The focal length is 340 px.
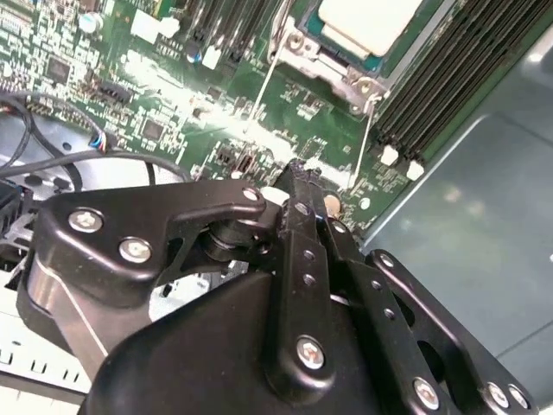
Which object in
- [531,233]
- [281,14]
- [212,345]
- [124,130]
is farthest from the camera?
[124,130]

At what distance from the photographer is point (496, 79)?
7.65 inches

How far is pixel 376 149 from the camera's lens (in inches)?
7.80

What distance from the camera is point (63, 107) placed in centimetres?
20.1

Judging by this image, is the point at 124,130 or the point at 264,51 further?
the point at 124,130

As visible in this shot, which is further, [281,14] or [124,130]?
[124,130]

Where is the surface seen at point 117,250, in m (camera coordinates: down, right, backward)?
(0.009, -0.031, -0.067)

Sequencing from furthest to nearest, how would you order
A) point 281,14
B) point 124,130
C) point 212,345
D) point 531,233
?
point 124,130 → point 281,14 → point 531,233 → point 212,345

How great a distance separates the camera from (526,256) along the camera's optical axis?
14.2 centimetres

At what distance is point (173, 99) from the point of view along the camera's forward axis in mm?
200

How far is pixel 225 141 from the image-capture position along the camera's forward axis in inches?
8.42

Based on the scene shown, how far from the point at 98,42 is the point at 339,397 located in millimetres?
202

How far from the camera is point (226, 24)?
0.176m

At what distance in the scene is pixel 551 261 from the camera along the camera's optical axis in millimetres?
133

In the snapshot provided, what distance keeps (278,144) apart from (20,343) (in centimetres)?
18.9

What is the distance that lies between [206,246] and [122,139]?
0.455 ft

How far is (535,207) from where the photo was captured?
0.485 feet

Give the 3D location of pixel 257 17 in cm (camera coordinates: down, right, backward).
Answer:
(-9.7, -0.9, -17.6)

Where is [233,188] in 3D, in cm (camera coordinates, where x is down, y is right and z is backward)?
(-0.6, -1.3, -11.2)

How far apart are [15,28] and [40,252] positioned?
0.176 meters

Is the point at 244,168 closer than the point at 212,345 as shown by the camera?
No

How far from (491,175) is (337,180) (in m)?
0.088

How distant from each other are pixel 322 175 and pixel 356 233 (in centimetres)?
5.6
